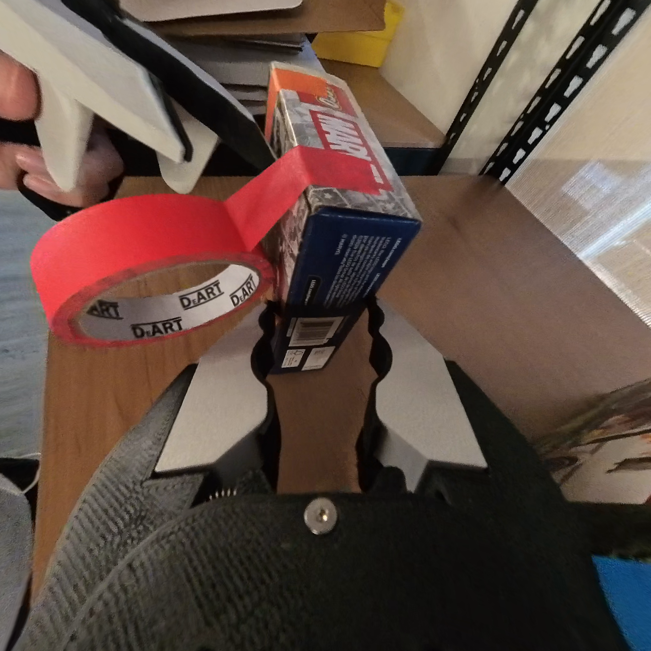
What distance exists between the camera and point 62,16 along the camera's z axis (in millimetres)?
77

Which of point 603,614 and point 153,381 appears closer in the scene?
point 603,614

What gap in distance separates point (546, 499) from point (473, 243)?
364 millimetres

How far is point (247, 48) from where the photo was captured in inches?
13.93

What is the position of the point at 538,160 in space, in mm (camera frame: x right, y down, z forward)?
(326, -252, 417)

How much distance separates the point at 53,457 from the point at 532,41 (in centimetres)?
70.1

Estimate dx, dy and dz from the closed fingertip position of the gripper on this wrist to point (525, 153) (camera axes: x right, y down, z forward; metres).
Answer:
(0.316, -0.256, 0.276)

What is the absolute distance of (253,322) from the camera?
0.112m

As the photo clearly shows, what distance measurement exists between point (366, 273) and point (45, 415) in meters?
0.201

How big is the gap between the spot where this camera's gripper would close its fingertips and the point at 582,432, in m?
0.186

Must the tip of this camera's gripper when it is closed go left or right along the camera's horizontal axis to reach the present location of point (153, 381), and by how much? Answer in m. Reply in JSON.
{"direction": "left", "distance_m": 0.114}

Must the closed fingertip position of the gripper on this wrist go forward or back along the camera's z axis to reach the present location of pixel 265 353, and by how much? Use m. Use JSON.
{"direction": "back", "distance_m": 0.049}

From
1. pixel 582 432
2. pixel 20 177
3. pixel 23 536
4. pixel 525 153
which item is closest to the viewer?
pixel 20 177

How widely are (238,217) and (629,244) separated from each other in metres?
0.488

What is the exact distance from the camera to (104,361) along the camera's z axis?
0.598 ft

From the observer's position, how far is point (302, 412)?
0.639 ft

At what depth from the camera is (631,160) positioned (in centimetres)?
33.3

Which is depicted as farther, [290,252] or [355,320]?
[355,320]

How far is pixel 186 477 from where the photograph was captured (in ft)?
0.198

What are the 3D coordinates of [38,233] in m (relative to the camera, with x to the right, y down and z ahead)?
(-1.633, -0.526, 1.556)

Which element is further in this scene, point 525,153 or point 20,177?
point 525,153

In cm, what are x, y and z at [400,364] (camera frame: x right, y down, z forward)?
(2.5, 1.3, 9.1)

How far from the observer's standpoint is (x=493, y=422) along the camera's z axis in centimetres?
7.2

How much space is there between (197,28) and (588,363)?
498 mm

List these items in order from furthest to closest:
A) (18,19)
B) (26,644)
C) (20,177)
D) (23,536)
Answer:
(23,536) > (20,177) > (18,19) > (26,644)

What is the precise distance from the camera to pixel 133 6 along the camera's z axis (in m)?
0.230

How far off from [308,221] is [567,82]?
0.516 m
